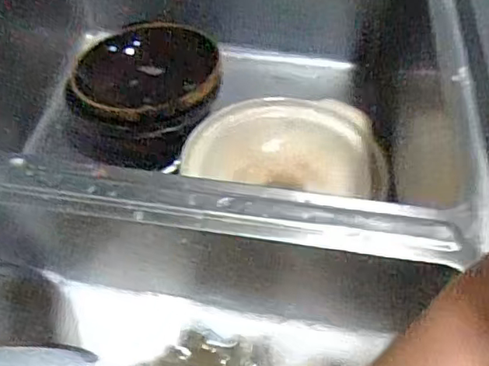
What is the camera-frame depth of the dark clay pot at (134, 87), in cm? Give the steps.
Edges: (64, 92), (218, 92)
Real size across the view ~ 21.8 cm
Size in pixels = 218 - 64 = 154 px
Focal length ~ 570 px
Distance from the camera = focal length * real size / size in pixels = 570 * 21.8 / 154 = 80.7 cm
